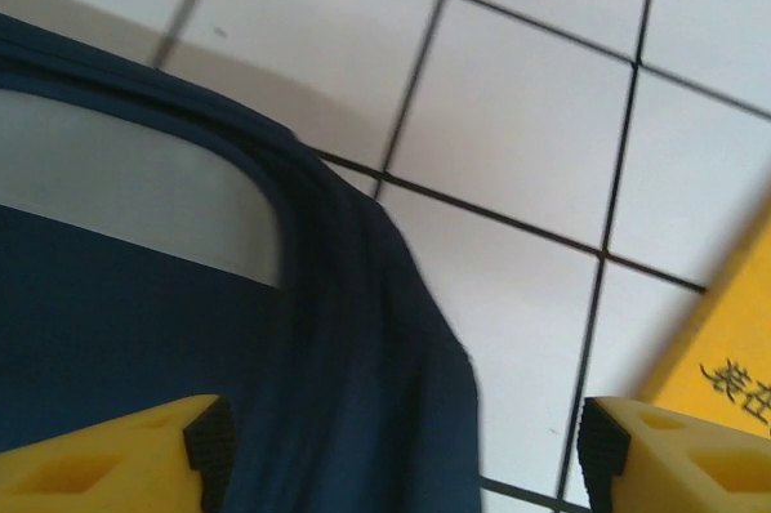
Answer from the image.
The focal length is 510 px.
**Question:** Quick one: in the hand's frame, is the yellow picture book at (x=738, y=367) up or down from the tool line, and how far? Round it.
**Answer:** down by 6 centimetres

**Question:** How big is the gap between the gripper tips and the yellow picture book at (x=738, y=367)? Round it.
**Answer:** approx 17 centimetres

